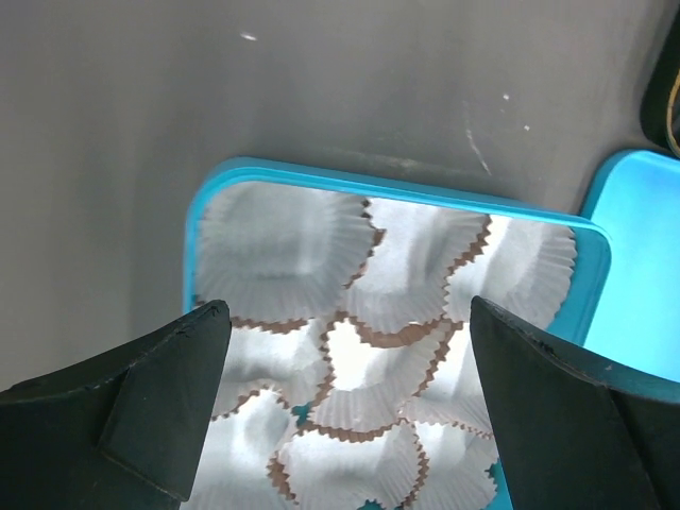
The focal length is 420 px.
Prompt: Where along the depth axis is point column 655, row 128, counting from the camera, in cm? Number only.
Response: 22.8

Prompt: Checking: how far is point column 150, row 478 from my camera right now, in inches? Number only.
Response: 3.6

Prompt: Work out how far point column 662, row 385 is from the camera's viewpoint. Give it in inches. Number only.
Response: 2.9

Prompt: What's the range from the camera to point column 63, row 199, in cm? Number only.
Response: 17.3

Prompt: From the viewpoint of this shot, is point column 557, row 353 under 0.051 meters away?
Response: no

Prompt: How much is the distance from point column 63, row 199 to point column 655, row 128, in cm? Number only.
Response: 30.0

